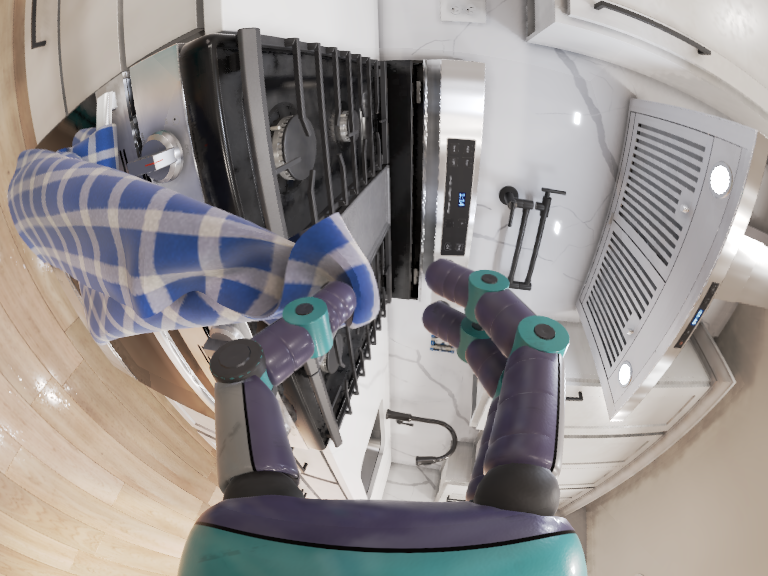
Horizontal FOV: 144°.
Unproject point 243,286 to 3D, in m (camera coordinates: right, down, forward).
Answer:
(-0.067, -0.001, 0.135)

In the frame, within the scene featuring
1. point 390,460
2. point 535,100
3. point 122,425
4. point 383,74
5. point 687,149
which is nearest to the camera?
point 687,149

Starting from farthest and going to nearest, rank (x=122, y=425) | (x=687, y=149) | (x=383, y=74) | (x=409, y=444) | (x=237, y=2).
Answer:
1. (x=409, y=444)
2. (x=122, y=425)
3. (x=383, y=74)
4. (x=687, y=149)
5. (x=237, y=2)

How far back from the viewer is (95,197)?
10.8 centimetres

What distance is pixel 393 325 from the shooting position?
1269 millimetres

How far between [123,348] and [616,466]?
2224mm

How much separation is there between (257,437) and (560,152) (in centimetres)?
94.9

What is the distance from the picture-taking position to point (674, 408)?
80.5 centimetres

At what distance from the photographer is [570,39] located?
425mm

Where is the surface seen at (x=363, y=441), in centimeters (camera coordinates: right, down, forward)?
(-7.9, 58.9, 107.1)

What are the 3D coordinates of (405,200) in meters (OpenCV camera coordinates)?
(0.061, -0.249, 0.846)

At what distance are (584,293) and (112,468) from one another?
196.2 cm

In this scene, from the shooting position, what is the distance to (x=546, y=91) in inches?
24.73

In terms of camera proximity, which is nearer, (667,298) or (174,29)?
(174,29)

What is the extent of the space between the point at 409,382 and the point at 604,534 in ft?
6.390

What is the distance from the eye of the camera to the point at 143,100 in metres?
0.206

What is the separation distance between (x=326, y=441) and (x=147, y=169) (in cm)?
63.0

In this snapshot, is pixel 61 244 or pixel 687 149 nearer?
pixel 61 244

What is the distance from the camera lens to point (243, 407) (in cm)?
6.3

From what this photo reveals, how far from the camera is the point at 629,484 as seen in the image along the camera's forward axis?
49.48 inches

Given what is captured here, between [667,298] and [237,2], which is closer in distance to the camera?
[237,2]

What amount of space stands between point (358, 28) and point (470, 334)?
723 mm

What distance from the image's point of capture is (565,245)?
879 mm
